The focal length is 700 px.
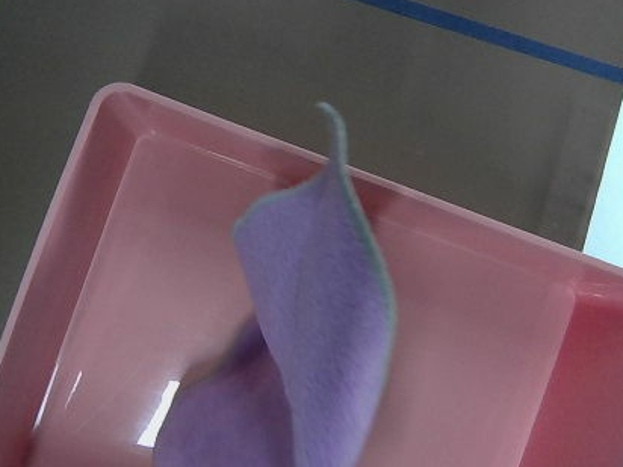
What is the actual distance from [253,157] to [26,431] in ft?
0.688

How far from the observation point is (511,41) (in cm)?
45.3

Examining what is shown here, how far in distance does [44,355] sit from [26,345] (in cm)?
4.5

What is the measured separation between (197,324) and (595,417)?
24.2cm

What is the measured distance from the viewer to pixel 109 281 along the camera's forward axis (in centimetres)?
42.1

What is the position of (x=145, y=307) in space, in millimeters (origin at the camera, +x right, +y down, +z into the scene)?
(-100, 45, 424)

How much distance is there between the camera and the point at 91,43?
16.53 inches

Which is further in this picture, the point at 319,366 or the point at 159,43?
the point at 159,43

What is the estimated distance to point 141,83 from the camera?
42.4cm

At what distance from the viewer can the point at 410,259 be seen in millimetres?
445

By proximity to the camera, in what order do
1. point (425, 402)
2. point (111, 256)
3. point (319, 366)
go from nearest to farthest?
1. point (319, 366)
2. point (111, 256)
3. point (425, 402)

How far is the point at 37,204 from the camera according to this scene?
1.371 ft

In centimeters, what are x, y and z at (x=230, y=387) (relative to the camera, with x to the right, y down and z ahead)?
(-4.7, 9.0, 40.9)

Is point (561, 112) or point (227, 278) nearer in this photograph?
point (227, 278)

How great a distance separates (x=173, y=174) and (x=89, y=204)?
64mm

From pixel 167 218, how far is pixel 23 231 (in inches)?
3.36

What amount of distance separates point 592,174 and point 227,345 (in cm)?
26.3

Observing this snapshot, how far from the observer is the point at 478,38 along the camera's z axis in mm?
450

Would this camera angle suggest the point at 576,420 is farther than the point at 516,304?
No

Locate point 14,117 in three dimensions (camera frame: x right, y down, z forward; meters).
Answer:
(-0.177, -0.069, 0.415)

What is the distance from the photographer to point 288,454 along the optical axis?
14.34 inches

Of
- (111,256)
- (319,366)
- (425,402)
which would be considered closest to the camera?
(319,366)

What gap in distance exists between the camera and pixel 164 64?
0.425 m
